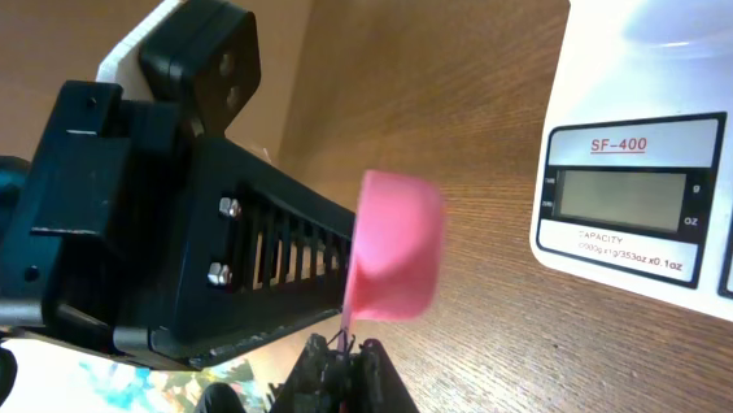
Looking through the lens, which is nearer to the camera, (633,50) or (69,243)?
(69,243)

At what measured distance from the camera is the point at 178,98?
0.149 metres

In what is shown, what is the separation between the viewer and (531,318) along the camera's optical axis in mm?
212

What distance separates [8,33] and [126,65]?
2.734 ft

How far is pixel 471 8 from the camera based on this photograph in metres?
0.320

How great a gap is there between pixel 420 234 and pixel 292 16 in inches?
35.21

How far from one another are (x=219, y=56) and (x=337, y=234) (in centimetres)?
8.2

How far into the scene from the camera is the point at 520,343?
21.5cm

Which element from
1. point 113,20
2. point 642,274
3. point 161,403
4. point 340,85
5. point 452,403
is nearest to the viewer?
point 642,274

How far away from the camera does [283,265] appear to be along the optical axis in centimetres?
13.3

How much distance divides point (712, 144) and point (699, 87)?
0.066ft

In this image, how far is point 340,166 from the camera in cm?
51.9

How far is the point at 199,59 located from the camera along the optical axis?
0.148 metres

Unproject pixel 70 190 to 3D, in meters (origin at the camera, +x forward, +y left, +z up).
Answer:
(0.095, 0.069, 0.004)

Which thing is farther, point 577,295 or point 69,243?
point 577,295

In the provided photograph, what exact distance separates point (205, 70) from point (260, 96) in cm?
76.5

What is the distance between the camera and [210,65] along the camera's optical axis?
15.3 centimetres

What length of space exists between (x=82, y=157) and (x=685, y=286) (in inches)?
7.13

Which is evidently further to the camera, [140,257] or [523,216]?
[523,216]

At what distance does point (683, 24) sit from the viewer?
13.5cm

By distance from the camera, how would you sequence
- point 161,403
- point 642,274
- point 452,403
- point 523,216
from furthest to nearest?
point 161,403, point 452,403, point 523,216, point 642,274

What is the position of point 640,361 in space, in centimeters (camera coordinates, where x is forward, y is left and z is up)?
(16.2, -10.4, -5.9)

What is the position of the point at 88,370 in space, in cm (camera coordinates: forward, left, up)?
(208.8, 141.7, -83.7)
